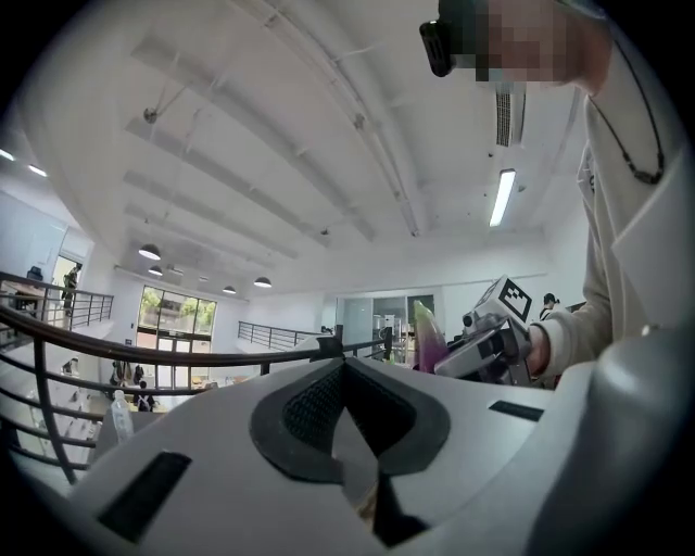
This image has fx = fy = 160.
Q: Pixel (361, 163) is how far from the camera, in meters? Use a full sentence.
A: From the look of it, pixel (361, 163) is 2.21 m from the camera.
Q: I'd like the distance from the camera to pixel (331, 244). I need it in meters. Use a full sentence.
A: Measured from the camera, pixel (331, 244) is 4.86 m away.
Q: What's the camera depth reading for pixel (366, 190), in meters? Use a full sentence.
A: The distance from the camera to pixel (366, 190) comes out to 2.75 m.
Q: Pixel (349, 171) — depth, in meters? Use a full sentence.
A: Pixel (349, 171) has a depth from the camera of 2.39 m.
Q: camera to pixel (452, 273) distance pls
I need it in meters. Use a full sentence.
A: Pixel (452, 273) sits 2.95 m from the camera.
